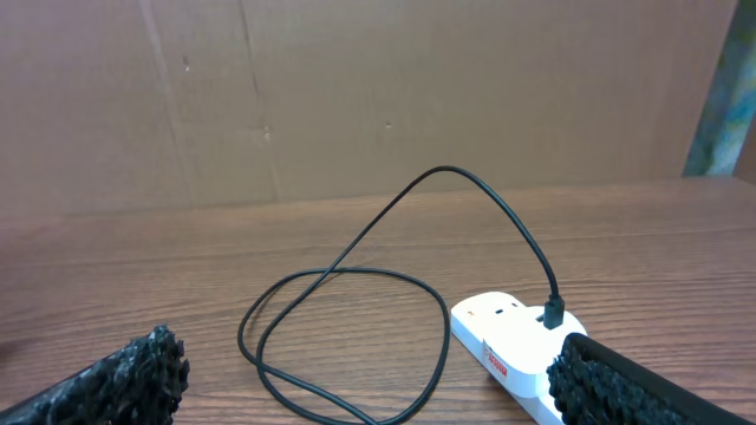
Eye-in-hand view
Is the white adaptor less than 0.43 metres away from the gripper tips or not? yes
